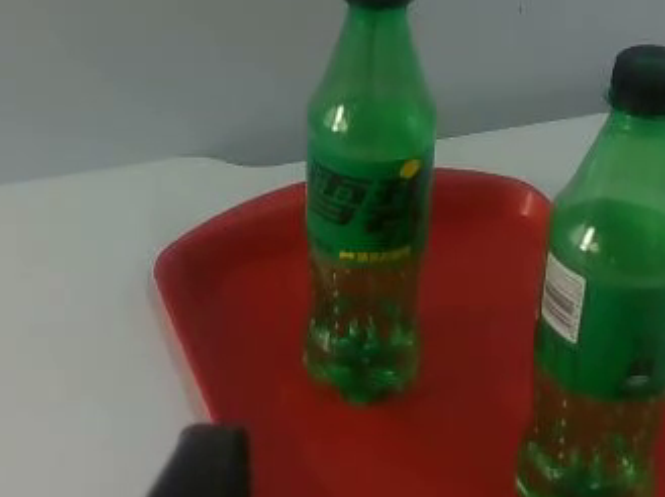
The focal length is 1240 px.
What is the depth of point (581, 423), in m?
0.537
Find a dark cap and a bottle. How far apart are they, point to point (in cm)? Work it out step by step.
Dark cap: pixel (649, 73), depth ≈ 45.4 cm
Bottle: pixel (627, 235), depth ≈ 47.9 cm
Gap across the image ≈ 6.0 cm
Depth gap = 47.9 - 45.4 = 2.5 cm
Straight-line distance = sqrt(gap across the image^2 + depth gap^2) = sqrt(6.0^2 + 2.5^2) = 6.5 cm
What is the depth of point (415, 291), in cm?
62.7
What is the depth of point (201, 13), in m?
0.793
